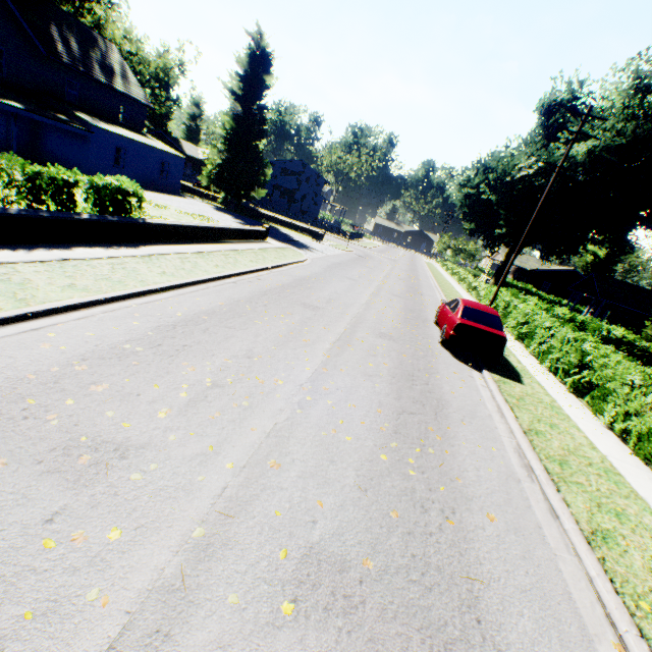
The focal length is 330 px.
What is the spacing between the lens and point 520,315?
17203mm

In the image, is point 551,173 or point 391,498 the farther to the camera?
point 551,173

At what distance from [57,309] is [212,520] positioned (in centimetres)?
491

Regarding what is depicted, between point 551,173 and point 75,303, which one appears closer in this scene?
point 75,303

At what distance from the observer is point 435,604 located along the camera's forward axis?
122 inches

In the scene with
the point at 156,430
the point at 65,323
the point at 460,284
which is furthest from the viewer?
the point at 460,284

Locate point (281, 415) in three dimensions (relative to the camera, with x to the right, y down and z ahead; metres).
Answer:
(-0.68, 1.38, 5.03)

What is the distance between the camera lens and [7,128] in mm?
22766

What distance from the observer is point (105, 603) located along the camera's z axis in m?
2.36

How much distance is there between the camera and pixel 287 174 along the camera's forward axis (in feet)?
204

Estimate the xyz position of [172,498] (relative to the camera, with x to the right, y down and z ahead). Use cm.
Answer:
(-153, 172, 325)

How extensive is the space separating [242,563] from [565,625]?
3.37 meters

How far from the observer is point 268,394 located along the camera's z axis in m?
5.42

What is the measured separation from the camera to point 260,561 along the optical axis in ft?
9.71

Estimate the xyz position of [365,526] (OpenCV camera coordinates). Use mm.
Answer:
(441, 2251, 3666)

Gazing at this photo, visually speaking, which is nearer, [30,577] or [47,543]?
[30,577]

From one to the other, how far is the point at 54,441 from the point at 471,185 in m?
46.3

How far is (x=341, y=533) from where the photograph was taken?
11.5 feet

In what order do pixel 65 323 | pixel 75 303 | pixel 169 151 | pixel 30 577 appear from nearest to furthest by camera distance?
pixel 30 577 < pixel 65 323 < pixel 75 303 < pixel 169 151

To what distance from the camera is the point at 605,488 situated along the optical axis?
586cm

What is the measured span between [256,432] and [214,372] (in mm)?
1553

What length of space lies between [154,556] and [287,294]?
9.15 metres

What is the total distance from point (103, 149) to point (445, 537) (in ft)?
104
